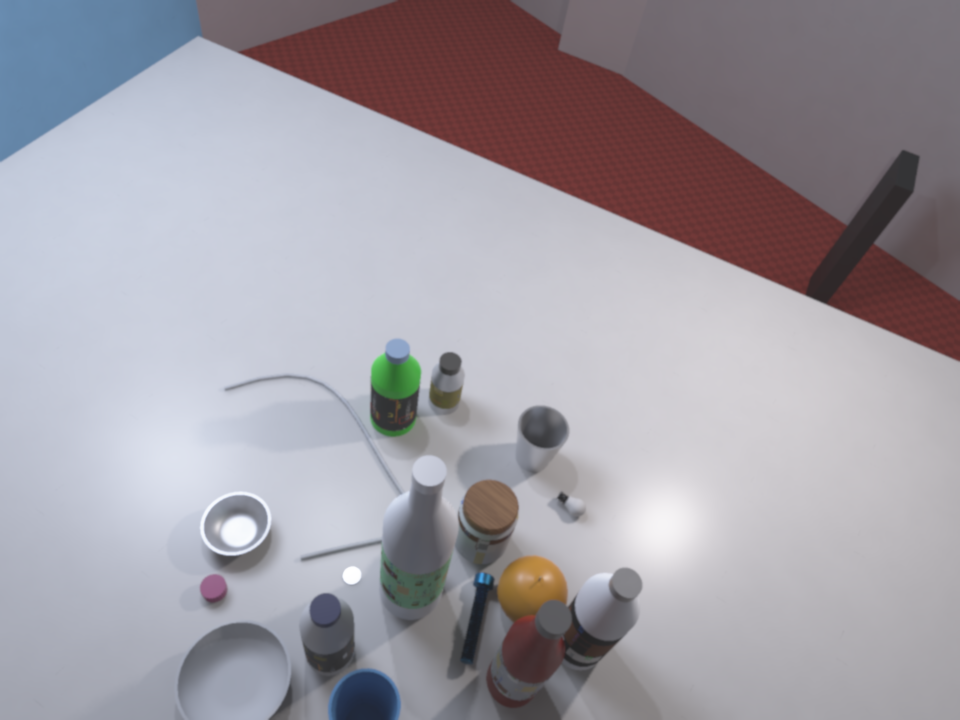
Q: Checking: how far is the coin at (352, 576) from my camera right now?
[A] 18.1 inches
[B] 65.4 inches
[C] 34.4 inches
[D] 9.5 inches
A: [C]
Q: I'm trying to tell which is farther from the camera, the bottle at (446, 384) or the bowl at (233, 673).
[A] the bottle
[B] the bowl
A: [A]
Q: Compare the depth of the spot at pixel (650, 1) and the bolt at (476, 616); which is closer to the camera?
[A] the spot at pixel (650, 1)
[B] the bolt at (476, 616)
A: [B]
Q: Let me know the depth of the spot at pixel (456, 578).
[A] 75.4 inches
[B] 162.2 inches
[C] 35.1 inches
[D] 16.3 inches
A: [C]
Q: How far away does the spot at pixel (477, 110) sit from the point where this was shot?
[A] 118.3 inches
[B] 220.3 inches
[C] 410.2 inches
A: [A]
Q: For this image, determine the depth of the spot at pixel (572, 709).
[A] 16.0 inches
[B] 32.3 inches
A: [B]
